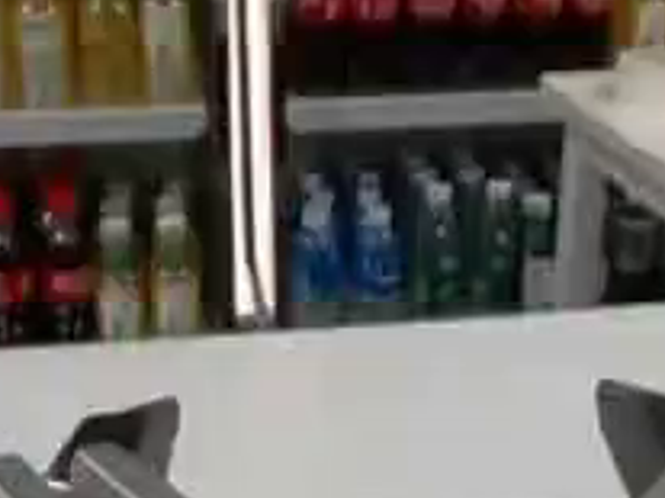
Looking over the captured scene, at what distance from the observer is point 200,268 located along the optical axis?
1.391m

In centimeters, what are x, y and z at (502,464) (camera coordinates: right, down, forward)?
(7.6, 9.5, 47.5)

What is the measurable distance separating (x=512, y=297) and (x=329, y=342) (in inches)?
35.36

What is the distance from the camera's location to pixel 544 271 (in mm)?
1421

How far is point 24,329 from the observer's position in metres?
1.353

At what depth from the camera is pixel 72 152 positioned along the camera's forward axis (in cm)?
145.3

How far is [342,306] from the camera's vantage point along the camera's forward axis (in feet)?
4.574

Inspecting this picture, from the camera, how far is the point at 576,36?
1.353 meters

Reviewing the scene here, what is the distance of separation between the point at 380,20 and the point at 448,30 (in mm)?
88

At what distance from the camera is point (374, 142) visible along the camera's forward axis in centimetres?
153.0

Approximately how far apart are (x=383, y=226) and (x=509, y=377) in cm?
82.8

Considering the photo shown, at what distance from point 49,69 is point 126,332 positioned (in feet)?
1.126

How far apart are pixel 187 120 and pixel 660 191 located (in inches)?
22.80

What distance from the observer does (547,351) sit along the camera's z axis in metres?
0.571

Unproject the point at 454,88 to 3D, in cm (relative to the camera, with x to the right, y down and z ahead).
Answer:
(15.3, -20.1, 131.9)

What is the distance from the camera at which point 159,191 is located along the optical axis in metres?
1.474

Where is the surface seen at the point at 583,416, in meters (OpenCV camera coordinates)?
(0.121, 0.080, 0.512)

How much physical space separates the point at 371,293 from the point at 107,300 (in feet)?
1.099
